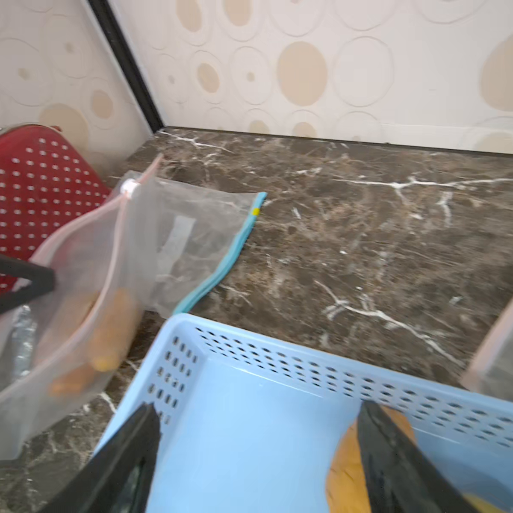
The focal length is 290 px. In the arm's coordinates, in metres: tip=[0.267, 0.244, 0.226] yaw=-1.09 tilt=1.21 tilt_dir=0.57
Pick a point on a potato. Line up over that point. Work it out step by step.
Potato: pixel (344, 466)
Going straight down, the gripper lands at: (312, 491)
Error right in the image ≈ 0.029 m
Error up in the image ≈ 0.010 m
Image right, in the arm's axes = (cos(yaw), sin(yaw)) = (cos(-1.09), sin(-1.09)) = (0.462, -0.887)
Image up, in the arm's axes = (-sin(yaw), cos(yaw)) = (0.887, 0.462)
Move = error right * image right + error up * image up = 0.029 * (0.462, -0.887) + 0.010 * (0.887, 0.462) = (0.022, -0.021) m
Goal = tip + move = (0.267, 0.244) + (0.022, -0.021) = (0.289, 0.223) m
Distance to move = sqrt(0.022^2 + (-0.021)^2) = 0.030 m
Lined up before moving (within 0.02 m)? 0.030 >= 0.02, so no
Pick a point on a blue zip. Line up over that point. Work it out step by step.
Blue zip: pixel (202, 240)
Going straight down, the gripper lands at: (312, 491)
Error right in the image ≈ -0.138 m
Error up in the image ≈ 0.296 m
Image right, in the arm's axes = (cos(yaw), sin(yaw)) = (cos(-1.09), sin(-1.09)) = (0.462, -0.887)
Image up, in the arm's axes = (-sin(yaw), cos(yaw)) = (0.887, 0.462)
Move = error right * image right + error up * image up = -0.138 * (0.462, -0.887) + 0.296 * (0.887, 0.462) = (0.199, 0.259) m
Goal = tip + move = (0.267, 0.244) + (0.199, 0.259) = (0.466, 0.503) m
Distance to move = sqrt(0.199^2 + 0.259^2) = 0.327 m
Lined up before moving (within 0.02 m)? 0.327 >= 0.02, so no
